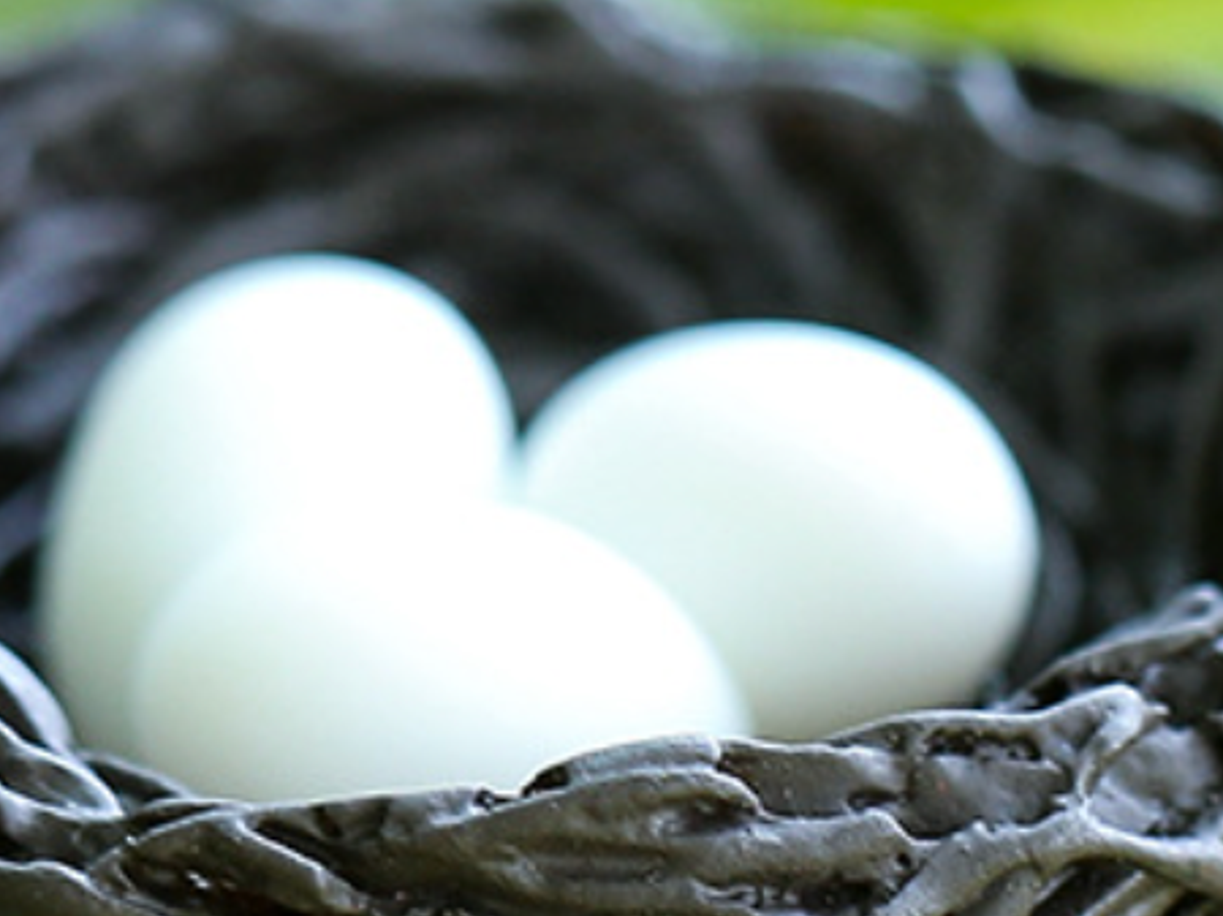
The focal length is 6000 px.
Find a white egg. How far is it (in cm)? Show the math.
Position in the image: (411, 656)
Edges: (137, 675), (707, 642)
Size in the image = sqrt((707 - 137)^2 + (675 - 642)^2) = 571 px
True size ≈ 1.0 cm
Distance from the camera = focal length * true size / size in the image = 6000 * 1.0 / 571 = 10.5 cm
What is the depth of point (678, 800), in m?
0.10
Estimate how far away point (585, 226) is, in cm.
13.1
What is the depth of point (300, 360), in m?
0.12
